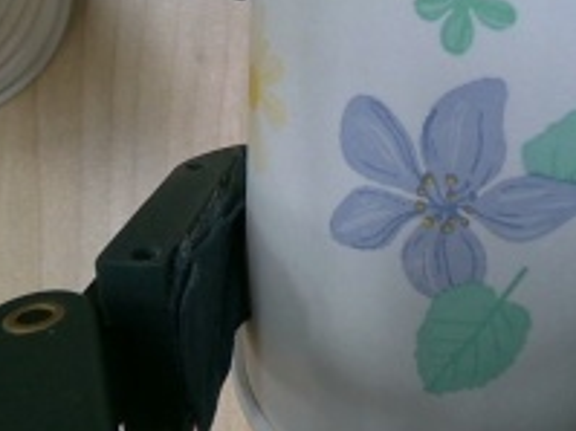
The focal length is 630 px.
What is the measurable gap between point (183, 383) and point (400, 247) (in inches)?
1.09

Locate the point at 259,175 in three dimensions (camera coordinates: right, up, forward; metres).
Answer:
(-0.003, 0.004, 0.070)

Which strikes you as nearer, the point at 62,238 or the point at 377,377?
the point at 377,377

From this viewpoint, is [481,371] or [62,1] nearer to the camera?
[481,371]

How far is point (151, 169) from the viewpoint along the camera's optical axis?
0.170 meters

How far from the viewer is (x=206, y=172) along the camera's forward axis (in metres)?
0.085

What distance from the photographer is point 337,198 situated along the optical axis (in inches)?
2.38

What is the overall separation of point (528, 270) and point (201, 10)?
135 millimetres

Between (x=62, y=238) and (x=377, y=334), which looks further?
(x=62, y=238)

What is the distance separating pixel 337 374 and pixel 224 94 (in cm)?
11.5

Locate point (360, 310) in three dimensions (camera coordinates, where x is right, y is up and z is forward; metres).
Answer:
(0.007, -0.009, 0.062)

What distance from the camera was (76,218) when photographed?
171mm

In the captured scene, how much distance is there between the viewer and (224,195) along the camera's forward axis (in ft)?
0.266

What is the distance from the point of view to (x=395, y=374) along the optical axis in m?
0.063

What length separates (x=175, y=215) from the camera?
7.6 centimetres

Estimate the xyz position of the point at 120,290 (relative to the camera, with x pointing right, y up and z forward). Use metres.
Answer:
(-0.016, -0.007, 0.066)

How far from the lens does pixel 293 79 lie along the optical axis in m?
0.061

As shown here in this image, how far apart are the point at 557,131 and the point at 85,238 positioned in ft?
0.461

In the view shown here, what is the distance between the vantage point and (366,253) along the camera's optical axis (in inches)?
2.37
